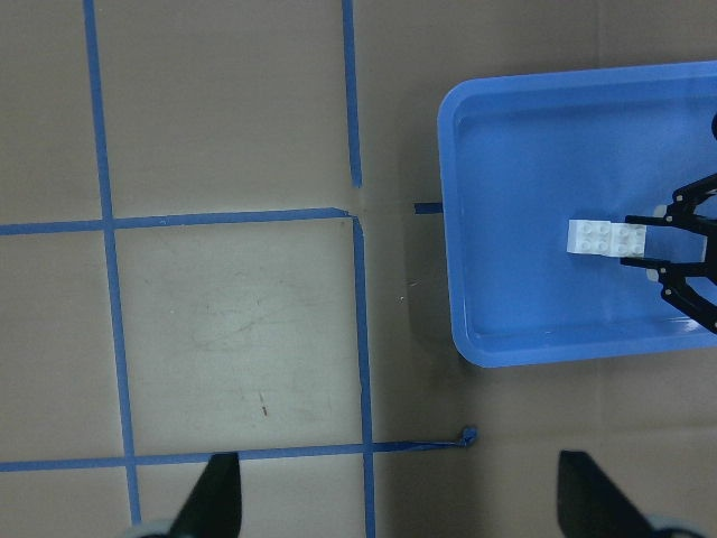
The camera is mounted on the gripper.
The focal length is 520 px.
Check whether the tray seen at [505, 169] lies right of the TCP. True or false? True.
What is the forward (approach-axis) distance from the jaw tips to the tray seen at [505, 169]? 35.8 cm.
